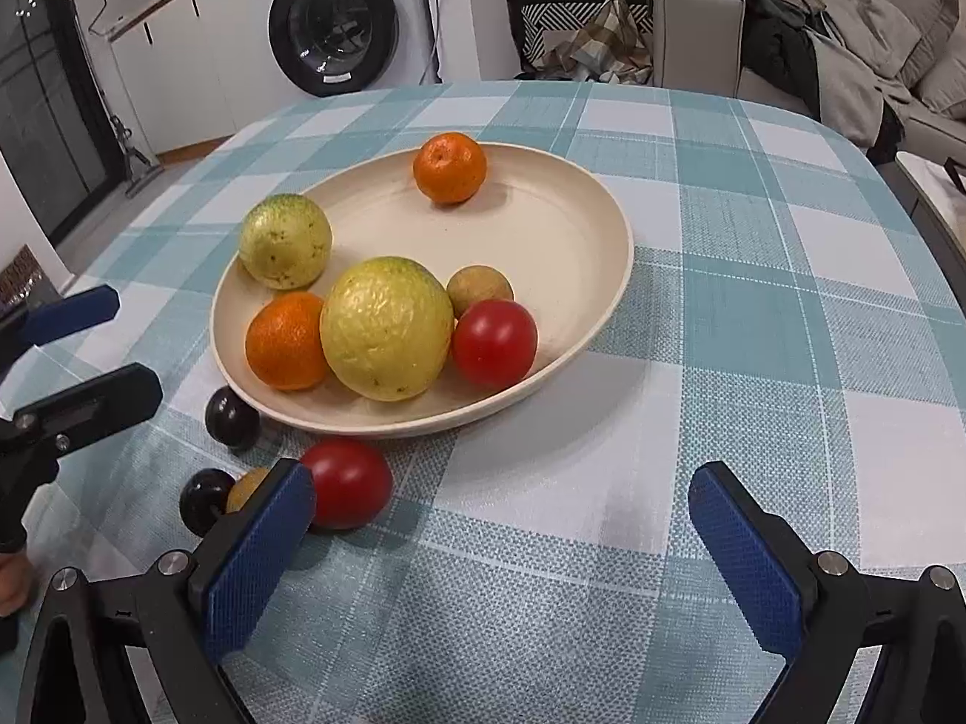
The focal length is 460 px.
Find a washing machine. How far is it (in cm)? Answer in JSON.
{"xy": [339, 1], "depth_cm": 118.3}
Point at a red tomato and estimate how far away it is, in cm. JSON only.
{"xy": [495, 341], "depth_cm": 15.3}
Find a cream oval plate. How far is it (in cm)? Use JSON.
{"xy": [540, 218], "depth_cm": 24.3}
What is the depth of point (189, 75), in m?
1.44
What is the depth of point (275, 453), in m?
0.17
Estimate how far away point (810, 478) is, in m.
0.14
